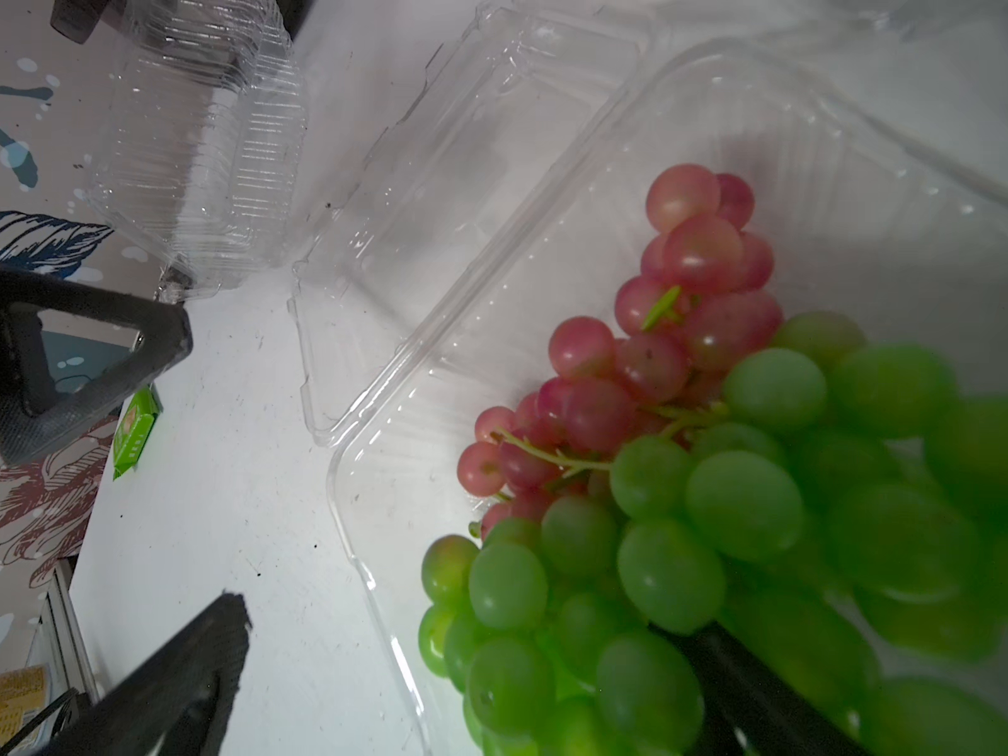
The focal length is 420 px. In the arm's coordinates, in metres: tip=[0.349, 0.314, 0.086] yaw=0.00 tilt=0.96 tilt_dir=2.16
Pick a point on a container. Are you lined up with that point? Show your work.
Container: at (902, 247)
Going straight down, the gripper lands at: (471, 610)
Gap right in the picture ≈ 0.098 m
Gap up in the picture ≈ 0.086 m
Picture right, in the arm's axes = (cos(yaw), sin(yaw)) = (cos(0.00), sin(0.00)) = (1.000, 0.000)
Picture up, in the arm's axes = (-sin(yaw), cos(yaw)) = (0.000, 1.000)
Move = gap right * picture right + gap up * picture up = 0.098 * (1.000, 0.000) + 0.086 * (0.000, 1.000) = (0.098, 0.086) m
New position = tip + move = (0.349, 0.314) + (0.098, 0.086) = (0.447, 0.400) m
Distance to move = sqrt(0.098^2 + 0.086^2) = 0.130 m
Lined up (within 0.02 m)? 0.130 >= 0.02, so no
